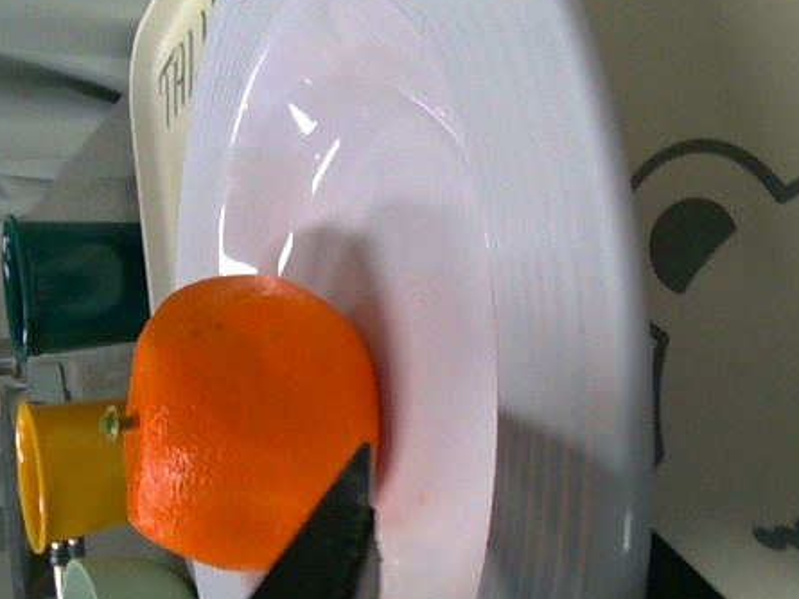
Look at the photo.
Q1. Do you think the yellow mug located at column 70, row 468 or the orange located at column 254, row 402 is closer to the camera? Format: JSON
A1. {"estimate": "orange"}

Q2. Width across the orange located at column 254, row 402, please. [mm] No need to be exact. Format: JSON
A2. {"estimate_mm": 59}

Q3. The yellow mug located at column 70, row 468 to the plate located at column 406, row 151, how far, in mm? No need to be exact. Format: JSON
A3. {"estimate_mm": 265}

